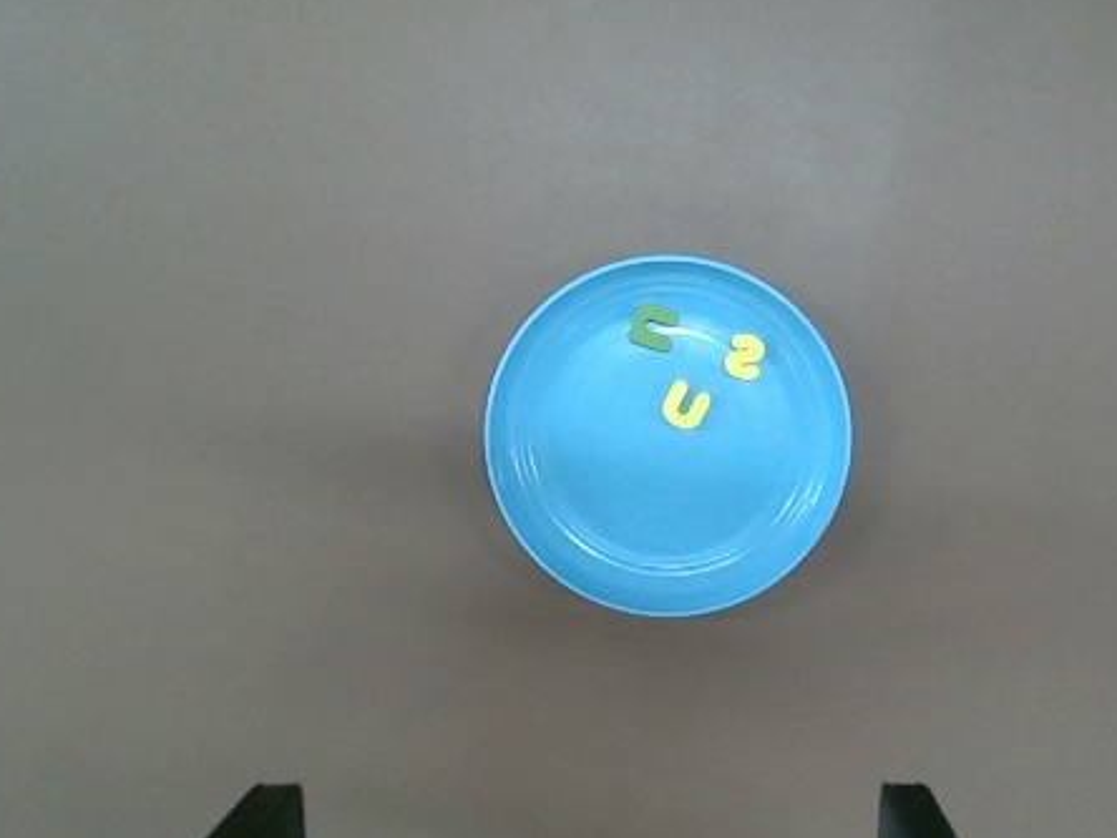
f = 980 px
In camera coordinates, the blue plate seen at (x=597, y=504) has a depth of 55.1 centimeters.
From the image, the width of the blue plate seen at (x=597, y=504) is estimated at 19.9 centimeters.
